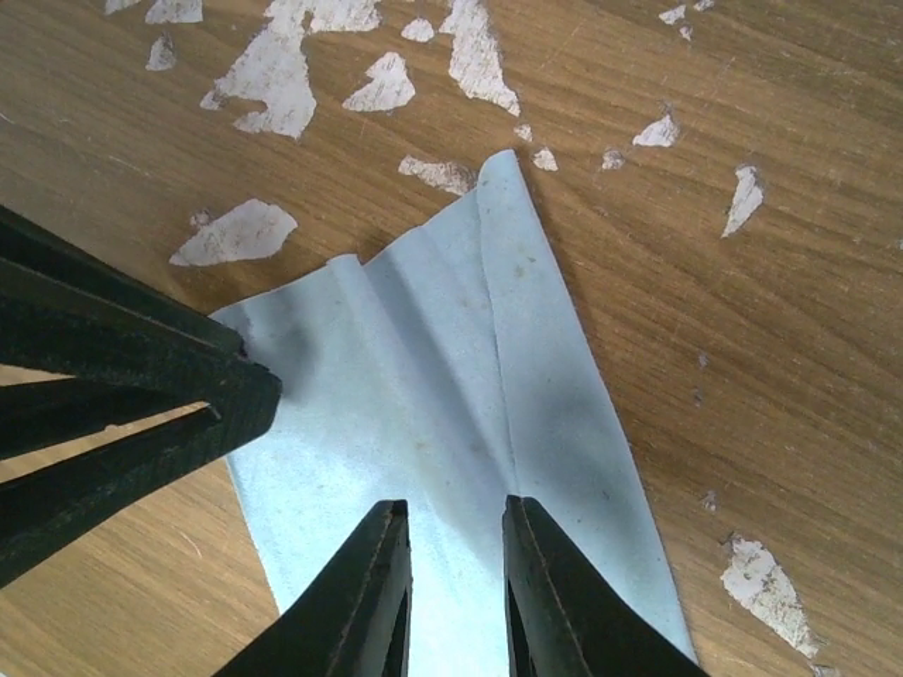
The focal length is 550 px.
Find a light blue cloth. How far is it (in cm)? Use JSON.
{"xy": [433, 366], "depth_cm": 13.5}
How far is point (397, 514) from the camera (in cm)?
8.9
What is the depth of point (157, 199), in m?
0.149
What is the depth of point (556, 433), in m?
0.129
